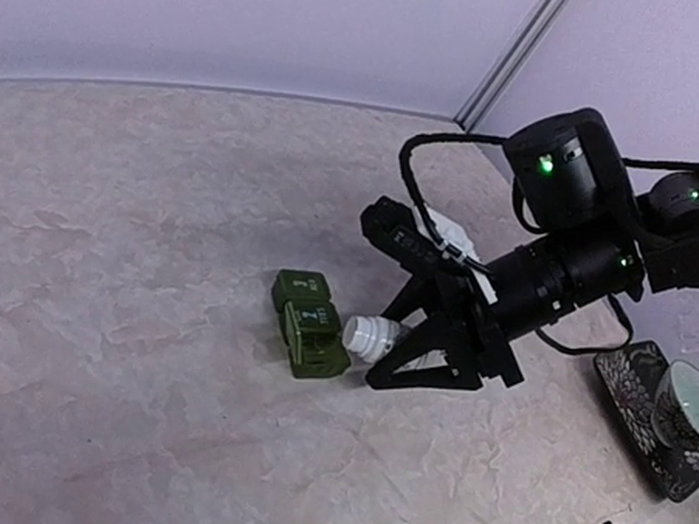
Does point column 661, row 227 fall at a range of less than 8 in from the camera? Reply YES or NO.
NO.
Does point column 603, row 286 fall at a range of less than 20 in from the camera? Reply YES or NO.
YES.
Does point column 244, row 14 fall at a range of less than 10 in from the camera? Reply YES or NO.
NO.
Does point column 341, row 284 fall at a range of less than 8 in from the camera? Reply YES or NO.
NO.
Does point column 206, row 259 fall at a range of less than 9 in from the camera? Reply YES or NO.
NO.
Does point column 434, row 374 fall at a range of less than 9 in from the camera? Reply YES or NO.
NO.
